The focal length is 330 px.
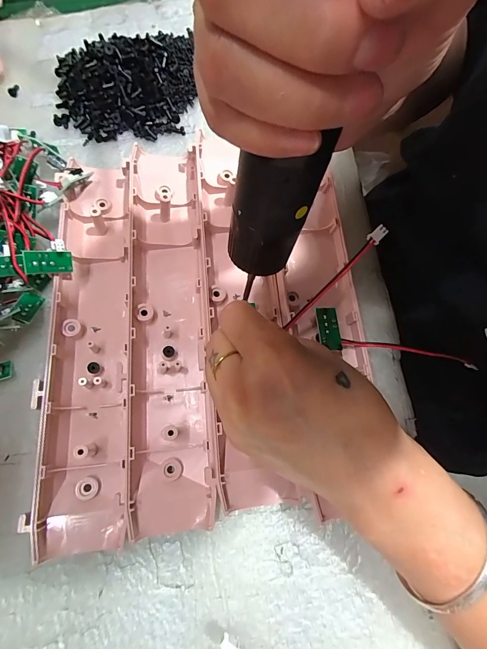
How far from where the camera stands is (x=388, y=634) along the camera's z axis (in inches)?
7.03

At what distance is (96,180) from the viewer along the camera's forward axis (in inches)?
10.67

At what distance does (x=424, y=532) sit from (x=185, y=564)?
13.8 centimetres

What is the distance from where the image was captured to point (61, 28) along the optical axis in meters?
0.343

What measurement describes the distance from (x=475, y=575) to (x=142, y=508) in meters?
0.166

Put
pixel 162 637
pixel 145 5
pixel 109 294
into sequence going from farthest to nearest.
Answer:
1. pixel 145 5
2. pixel 109 294
3. pixel 162 637

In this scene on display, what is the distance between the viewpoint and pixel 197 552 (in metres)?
0.196

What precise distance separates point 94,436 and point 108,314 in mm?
85

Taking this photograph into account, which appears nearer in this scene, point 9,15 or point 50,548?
point 50,548

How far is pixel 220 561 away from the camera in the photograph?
0.194 meters

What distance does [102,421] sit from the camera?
0.718ft

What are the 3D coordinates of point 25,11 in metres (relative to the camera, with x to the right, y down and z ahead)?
(-0.238, -0.341, 0.363)

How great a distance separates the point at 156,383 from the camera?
22.5 centimetres

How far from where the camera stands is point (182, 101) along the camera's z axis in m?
0.300

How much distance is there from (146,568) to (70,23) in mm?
498

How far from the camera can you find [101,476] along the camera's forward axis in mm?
207

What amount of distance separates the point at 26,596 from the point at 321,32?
0.295 m

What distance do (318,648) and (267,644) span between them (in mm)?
28

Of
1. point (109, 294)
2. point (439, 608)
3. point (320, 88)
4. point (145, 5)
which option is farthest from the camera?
point (145, 5)

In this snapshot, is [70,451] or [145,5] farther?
[145,5]

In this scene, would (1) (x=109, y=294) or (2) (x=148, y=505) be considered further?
(1) (x=109, y=294)

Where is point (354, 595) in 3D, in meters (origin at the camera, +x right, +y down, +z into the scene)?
(0.063, 0.156, 0.185)

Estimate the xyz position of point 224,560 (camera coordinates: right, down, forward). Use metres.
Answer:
(-0.012, 0.142, 0.194)
